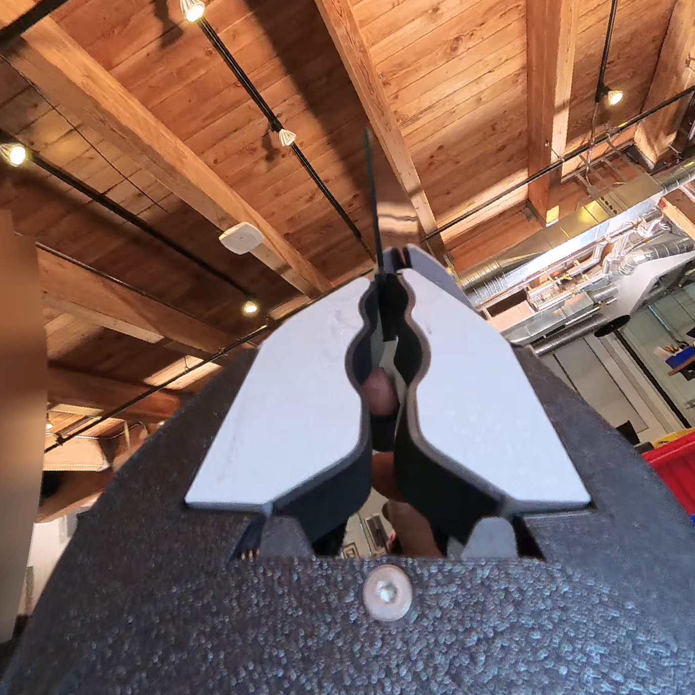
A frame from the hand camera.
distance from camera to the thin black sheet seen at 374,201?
approximately 0.17 m
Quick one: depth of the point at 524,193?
approximately 4.17 m
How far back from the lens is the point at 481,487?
approximately 0.07 m
